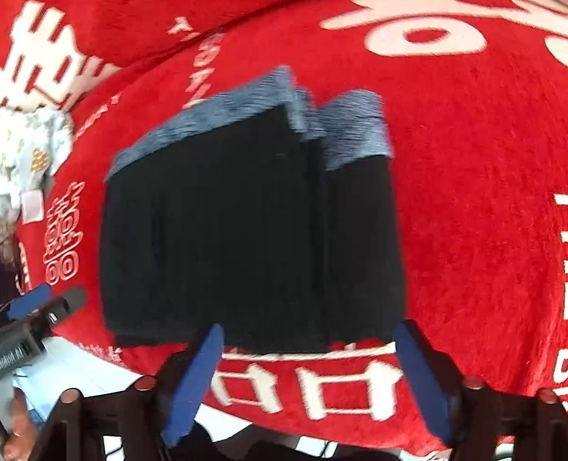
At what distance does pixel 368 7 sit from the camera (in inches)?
9.20

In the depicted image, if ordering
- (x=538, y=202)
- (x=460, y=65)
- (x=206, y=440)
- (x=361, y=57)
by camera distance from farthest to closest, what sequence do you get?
(x=206, y=440), (x=361, y=57), (x=460, y=65), (x=538, y=202)

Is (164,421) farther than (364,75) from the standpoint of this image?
No

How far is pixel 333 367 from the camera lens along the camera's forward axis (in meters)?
0.21

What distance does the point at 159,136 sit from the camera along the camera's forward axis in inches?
8.68

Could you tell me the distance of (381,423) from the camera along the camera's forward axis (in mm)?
192

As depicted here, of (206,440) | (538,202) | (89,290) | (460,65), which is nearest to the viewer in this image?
(538,202)

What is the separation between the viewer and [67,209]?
1.378ft

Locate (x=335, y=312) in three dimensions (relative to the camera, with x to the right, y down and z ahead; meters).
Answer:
(0.028, 0.045, 0.152)

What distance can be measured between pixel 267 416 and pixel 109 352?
12.22 inches

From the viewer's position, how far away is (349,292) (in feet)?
0.51

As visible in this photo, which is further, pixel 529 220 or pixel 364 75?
pixel 364 75

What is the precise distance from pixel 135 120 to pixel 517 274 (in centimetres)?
48.7

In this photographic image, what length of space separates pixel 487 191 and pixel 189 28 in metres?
0.39

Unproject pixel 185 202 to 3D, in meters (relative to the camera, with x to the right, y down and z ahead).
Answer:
(-0.070, -0.021, 0.198)

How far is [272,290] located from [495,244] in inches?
6.12

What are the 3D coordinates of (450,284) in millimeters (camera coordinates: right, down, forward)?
(115, 36, 172)

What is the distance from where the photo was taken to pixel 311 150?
0.18 meters

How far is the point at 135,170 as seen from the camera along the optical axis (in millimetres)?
232

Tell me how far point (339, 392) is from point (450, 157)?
0.20 metres

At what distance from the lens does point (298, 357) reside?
0.715ft

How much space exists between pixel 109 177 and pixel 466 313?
347mm

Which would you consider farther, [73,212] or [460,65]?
[73,212]
